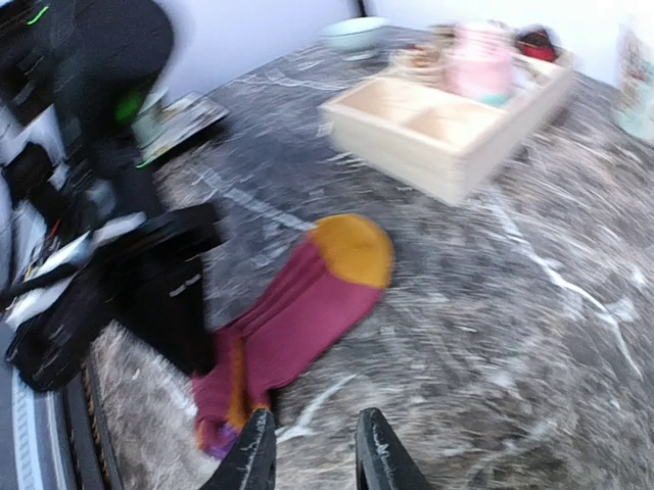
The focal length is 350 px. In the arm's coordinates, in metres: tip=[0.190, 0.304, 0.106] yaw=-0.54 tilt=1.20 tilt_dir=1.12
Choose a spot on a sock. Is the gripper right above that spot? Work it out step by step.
Sock: at (334, 278)
Where the gripper would land: (363, 461)
Error right in the picture ≈ -0.011 m
Error up in the picture ≈ 0.123 m
Picture right, in the arm's axes = (cos(yaw), sin(yaw)) = (cos(-0.54), sin(-0.54)) = (0.858, -0.514)
Picture up, in the arm's axes = (-sin(yaw), cos(yaw)) = (0.514, 0.858)
Move = error right × picture right + error up × picture up = -0.011 × (0.858, -0.514) + 0.123 × (0.514, 0.858) = (0.054, 0.111) m
Target = tip + move = (0.190, 0.304) + (0.054, 0.111) = (0.244, 0.415) m
Length of the move = √(0.054² + 0.111²) = 0.123 m
Lined up (within 0.02 m)? 0.123 ≥ 0.02, so no
